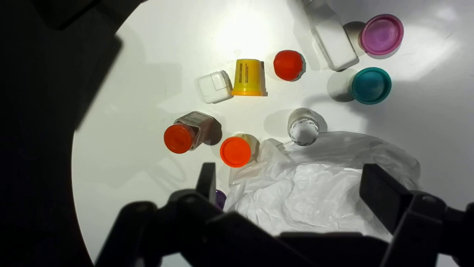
Give your best guess for how wide the yellow jar seen at (248, 76) is. Tell me briefly.
Answer:
It measures about 4.0 cm.
What depth would a depth sensor at the camera report for the yellow jar seen at (248, 76)? Tell me briefly.
Answer:
Roughly 41.7 cm from the viewpoint.
Estimate how far from the lens the teal-capped jar seen at (371, 86) is. Tell me briefly.
Answer:
I'd estimate 37.6 cm.
